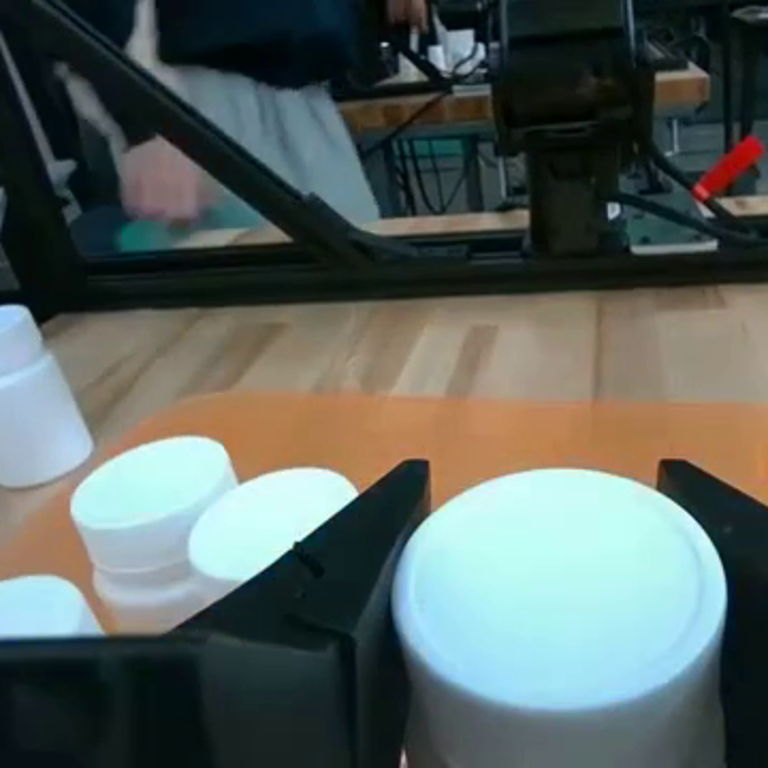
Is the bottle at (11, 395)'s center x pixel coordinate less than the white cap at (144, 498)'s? yes
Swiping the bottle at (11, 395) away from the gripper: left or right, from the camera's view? left
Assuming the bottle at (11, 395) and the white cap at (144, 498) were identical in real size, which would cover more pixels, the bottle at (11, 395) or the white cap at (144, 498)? the white cap
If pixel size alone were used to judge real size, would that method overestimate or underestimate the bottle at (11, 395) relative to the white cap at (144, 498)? underestimate
